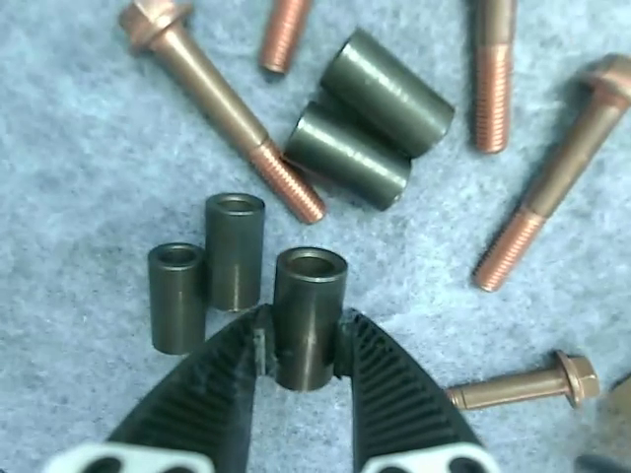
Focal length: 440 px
Query: Could you work out the distance between the long bolt at (222, 99) and the held sleeve at (311, 286)? A rough figure will do.
Result: 6 cm.
Query: Camera-to-long bolt at (222, 99) range? A rough figure will do.
Result: 12 cm.
Query: How much distance separates the camera from the held sleeve at (311, 286)? A rough figure will do.
Result: 11 cm.
